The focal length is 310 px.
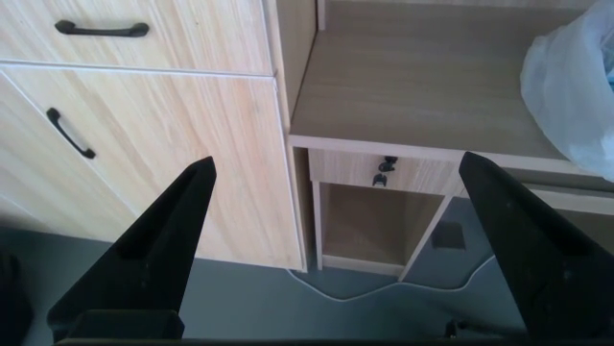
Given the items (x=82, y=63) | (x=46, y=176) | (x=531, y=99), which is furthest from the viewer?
(x=46, y=176)

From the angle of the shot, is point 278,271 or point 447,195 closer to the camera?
point 447,195

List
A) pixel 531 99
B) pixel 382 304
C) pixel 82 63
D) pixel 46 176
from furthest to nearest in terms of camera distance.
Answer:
pixel 382 304, pixel 46 176, pixel 531 99, pixel 82 63

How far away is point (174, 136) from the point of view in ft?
1.846

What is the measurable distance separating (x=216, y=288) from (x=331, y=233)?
19.26 inches

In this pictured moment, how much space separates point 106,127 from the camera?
1.895ft

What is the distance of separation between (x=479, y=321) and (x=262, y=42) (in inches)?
43.00

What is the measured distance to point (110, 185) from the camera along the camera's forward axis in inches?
31.47

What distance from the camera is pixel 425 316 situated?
104.3 cm

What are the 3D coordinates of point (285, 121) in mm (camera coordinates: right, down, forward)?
(-34, -90, 492)

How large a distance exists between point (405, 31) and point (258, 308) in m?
0.990

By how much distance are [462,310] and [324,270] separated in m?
0.488

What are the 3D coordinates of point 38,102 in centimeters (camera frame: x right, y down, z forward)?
(-47.1, -13.4, 54.3)

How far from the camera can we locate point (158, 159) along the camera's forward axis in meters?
0.640

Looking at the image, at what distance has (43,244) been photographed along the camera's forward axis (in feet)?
4.461

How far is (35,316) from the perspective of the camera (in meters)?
1.173

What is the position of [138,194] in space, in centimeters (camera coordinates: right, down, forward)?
(-44.2, 4.2, 81.8)

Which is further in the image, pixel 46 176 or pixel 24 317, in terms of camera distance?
pixel 24 317

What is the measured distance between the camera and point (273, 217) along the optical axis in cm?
77.3

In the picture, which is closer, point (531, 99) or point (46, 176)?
point (531, 99)

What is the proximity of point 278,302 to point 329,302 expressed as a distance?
185 millimetres

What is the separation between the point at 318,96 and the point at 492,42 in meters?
0.415

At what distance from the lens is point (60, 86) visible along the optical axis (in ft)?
1.639
